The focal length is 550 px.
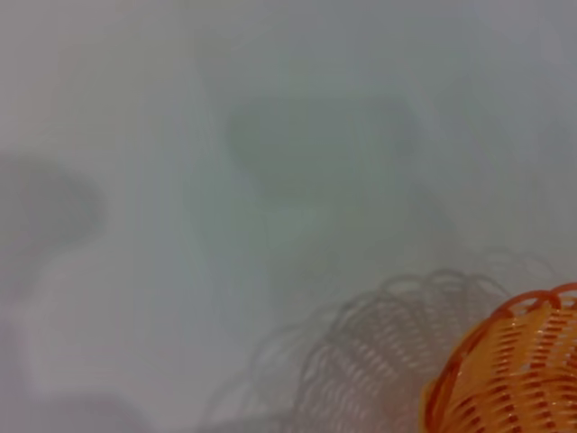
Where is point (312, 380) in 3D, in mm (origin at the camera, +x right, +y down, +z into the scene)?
(13, 69, 235)

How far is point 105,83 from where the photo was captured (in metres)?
0.23

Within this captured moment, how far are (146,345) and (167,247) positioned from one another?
0.04 m

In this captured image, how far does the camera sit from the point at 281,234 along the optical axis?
0.814 ft

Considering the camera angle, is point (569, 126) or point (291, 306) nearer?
point (291, 306)

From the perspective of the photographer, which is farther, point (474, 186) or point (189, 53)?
point (474, 186)

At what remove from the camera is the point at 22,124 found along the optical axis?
20.4 centimetres

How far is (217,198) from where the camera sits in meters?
0.24

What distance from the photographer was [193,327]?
215 mm

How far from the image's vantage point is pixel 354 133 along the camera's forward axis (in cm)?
28.8

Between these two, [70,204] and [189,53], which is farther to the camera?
[189,53]

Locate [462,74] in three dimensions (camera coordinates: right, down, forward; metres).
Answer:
(0.112, -0.091, 0.347)

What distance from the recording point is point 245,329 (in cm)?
22.6

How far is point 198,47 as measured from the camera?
25.3 centimetres

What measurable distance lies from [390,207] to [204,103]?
11.0cm

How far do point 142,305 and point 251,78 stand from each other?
12.0cm

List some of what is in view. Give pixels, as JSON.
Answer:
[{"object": "basket", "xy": [515, 371]}]

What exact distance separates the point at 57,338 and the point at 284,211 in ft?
0.36
